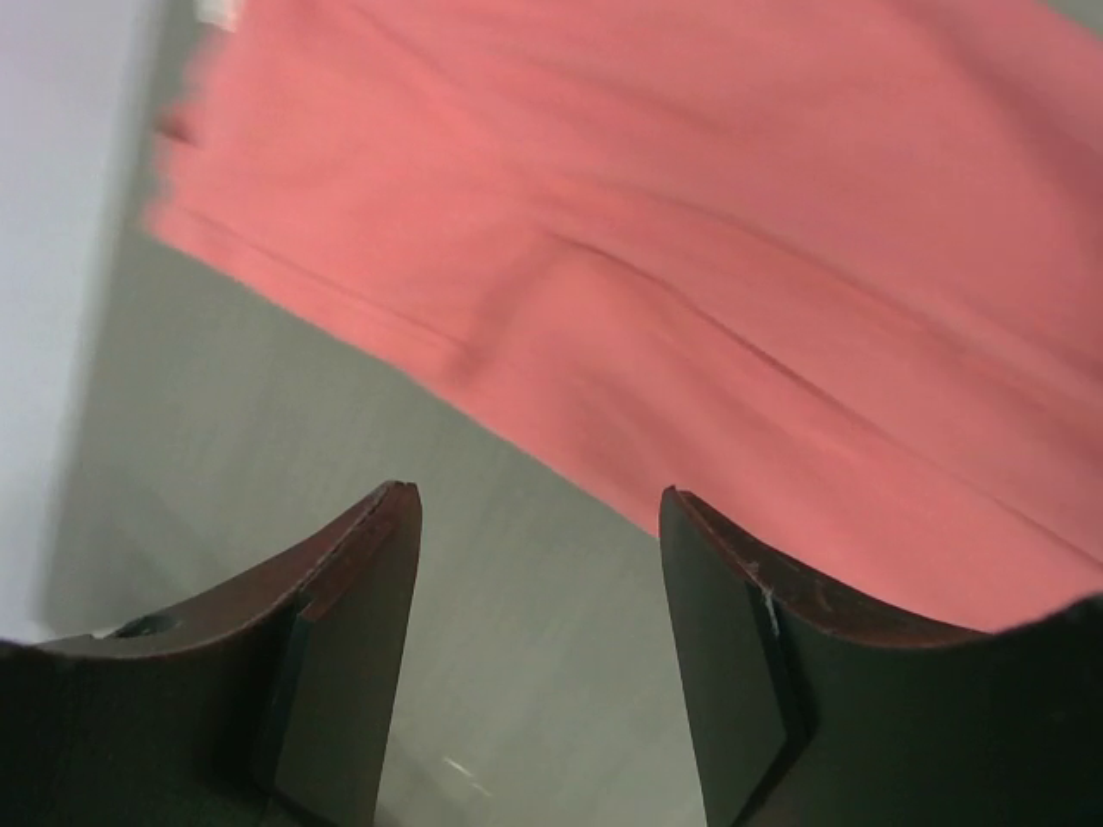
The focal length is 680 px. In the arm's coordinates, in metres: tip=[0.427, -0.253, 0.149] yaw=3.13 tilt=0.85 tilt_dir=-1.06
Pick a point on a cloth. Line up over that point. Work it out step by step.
Cloth: pixel (760, 257)
Spot straight below the gripper: (708, 414)
Gap right in the picture ~ 0.018 m
Gap up in the picture ~ 0.059 m
Picture right, in the arm's axes = (cos(yaw), sin(yaw)) = (cos(3.13), sin(3.13)) = (-1.000, 0.012)
Picture up, in the arm's axes = (-sin(yaw), cos(yaw)) = (-0.012, -1.000)
Move = gap right * picture right + gap up * picture up = 0.018 * (-1.000, 0.012) + 0.059 * (-0.012, -1.000) = (-0.019, -0.059) m
New position = tip + move = (0.427, -0.253) + (-0.019, -0.059) = (0.408, -0.312) m
Length of the move = sqrt((-0.019)**2 + (-0.059)**2) = 0.062 m
Lined up already (within 0.02 m)? 0.062 >= 0.02, so no
